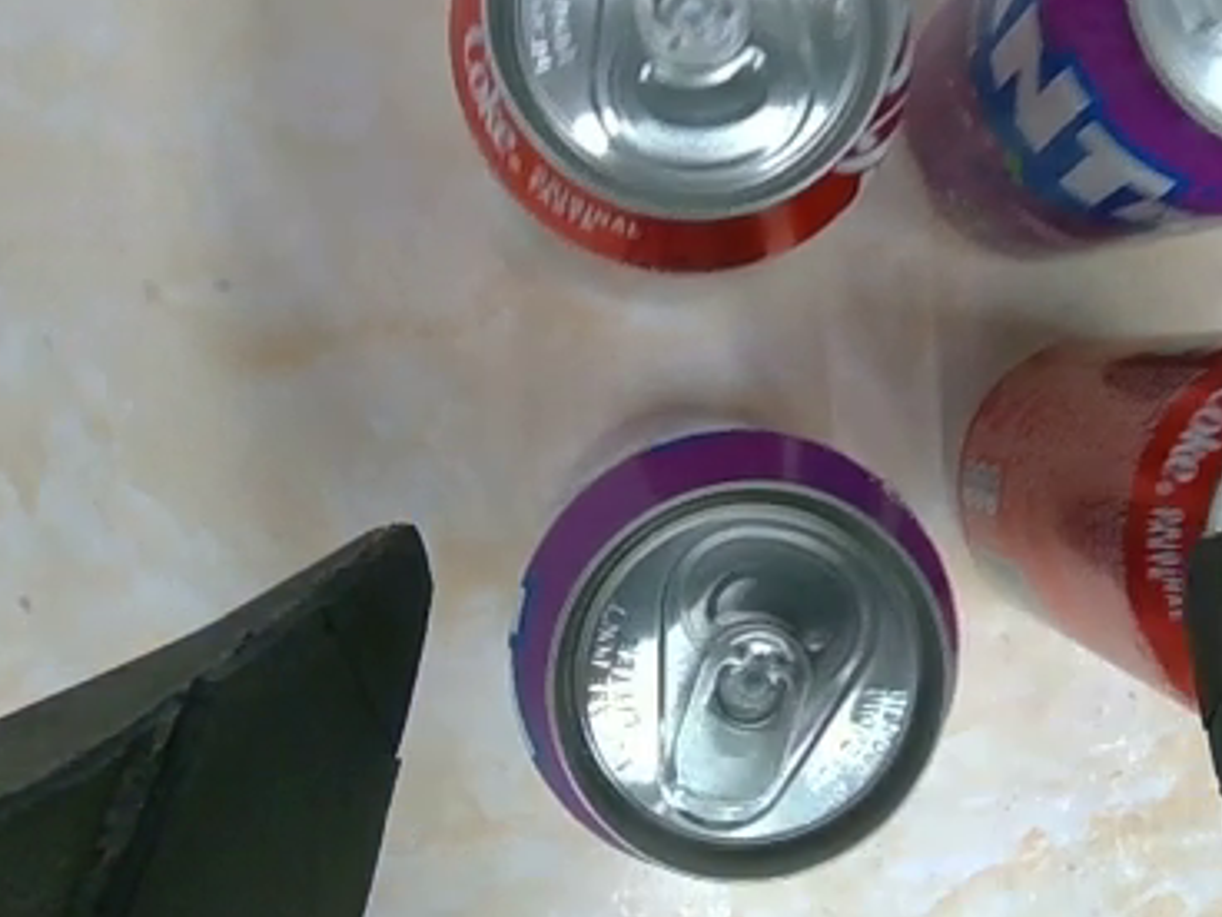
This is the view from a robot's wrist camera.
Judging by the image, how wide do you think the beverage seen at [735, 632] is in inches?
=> 2.4 inches
